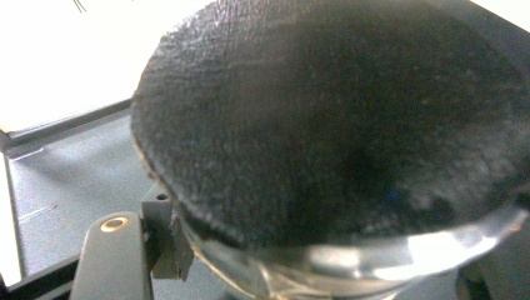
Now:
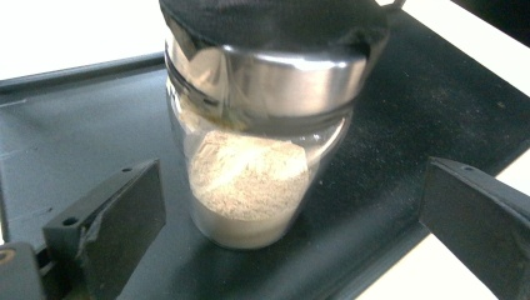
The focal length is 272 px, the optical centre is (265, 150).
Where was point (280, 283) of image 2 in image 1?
out of view
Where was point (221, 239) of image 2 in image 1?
out of view
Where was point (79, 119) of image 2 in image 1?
[97, 166]
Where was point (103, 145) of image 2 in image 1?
[124, 196]
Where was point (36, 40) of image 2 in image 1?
[51, 75]
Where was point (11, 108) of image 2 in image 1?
[29, 159]
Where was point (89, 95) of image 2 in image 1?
[106, 136]
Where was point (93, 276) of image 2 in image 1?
on the gripper
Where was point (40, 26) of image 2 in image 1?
[54, 59]
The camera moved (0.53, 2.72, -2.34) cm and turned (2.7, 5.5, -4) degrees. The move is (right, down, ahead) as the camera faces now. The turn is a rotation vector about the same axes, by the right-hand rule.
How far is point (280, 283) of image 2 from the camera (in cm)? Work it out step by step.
Same point in image 1: out of view, so can't triangulate
Depth by eye ≈ 12.8 cm
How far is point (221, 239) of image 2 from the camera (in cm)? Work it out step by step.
Same point in image 1: out of view, so can't triangulate
Depth by eye ≈ 12.4 cm
